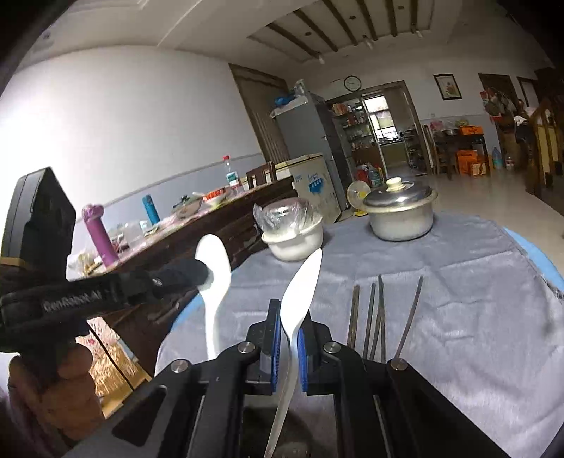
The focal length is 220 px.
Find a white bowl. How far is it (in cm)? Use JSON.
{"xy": [296, 248], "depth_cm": 56.3}
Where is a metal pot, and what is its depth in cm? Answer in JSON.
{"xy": [398, 207], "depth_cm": 43.0}
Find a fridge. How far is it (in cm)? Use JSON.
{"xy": [308, 126], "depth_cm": 263.0}
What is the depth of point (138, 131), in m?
1.211
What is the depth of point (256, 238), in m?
0.816
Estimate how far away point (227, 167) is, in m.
1.064
